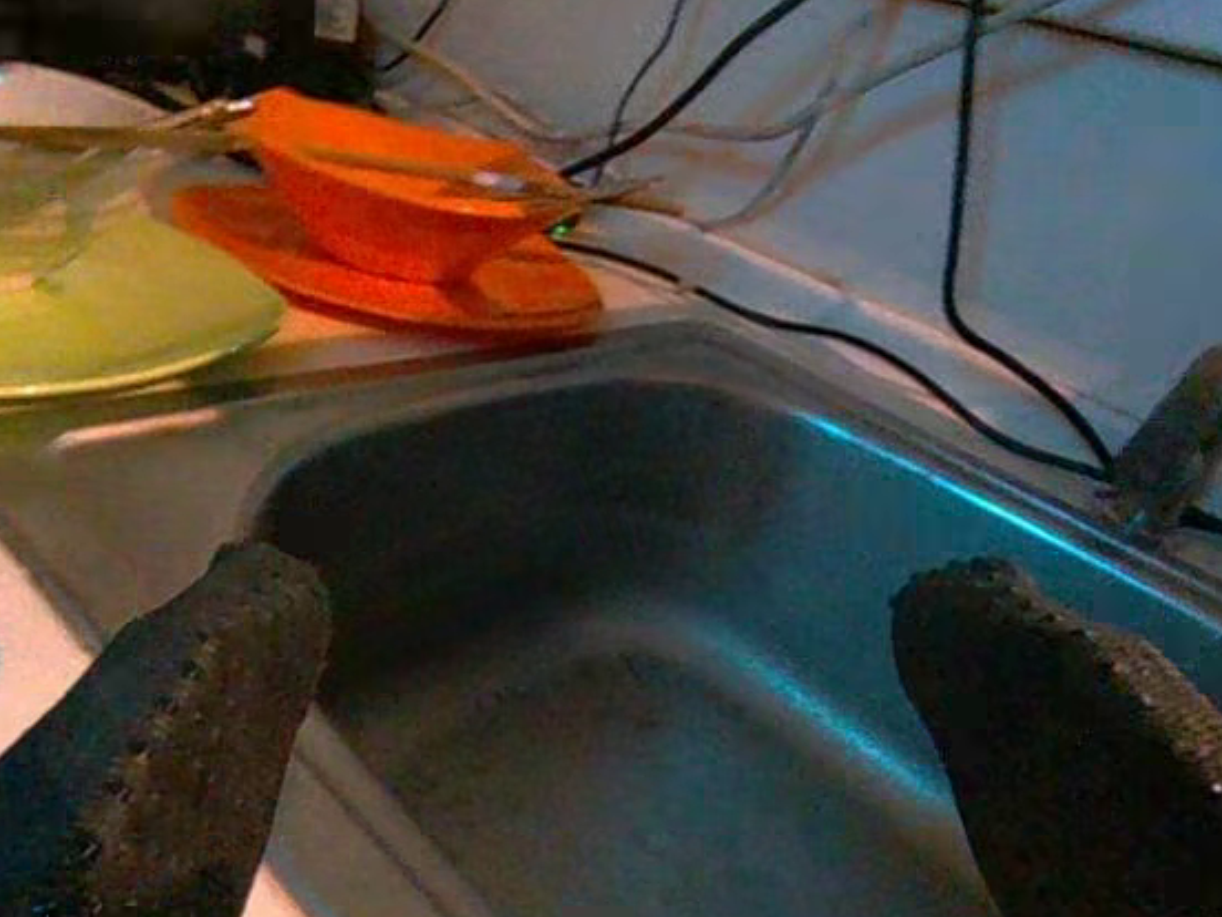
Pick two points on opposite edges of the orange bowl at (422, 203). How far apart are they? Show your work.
Real size ≈ 13.2 cm
Endpoints: (261, 164), (538, 232)
Size in the image = √((538 − 261)² + (232 − 164)²) = 285 px
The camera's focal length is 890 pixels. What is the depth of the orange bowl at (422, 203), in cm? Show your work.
Depth = focal length × real size / size in the image = 890 × 13.2 / 285 = 41.2 cm
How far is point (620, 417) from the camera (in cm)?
44.7
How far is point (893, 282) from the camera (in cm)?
51.4
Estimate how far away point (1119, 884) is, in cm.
7.1
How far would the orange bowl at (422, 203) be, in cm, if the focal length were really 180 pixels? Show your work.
Depth = focal length × real size / size in the image = 180 × 13.2 / 285 = 8.3 cm
